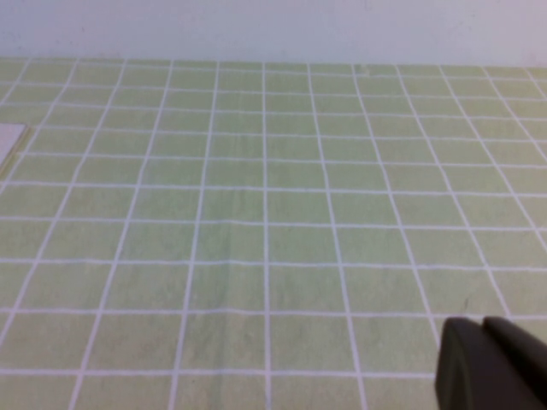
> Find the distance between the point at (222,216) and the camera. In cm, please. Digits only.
36.7
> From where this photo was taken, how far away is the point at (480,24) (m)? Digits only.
0.548
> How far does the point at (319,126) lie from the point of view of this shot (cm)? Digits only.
46.6
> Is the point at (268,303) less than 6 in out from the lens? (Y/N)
N
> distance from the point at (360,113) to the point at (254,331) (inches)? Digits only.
10.6
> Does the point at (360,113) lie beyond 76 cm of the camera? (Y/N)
N
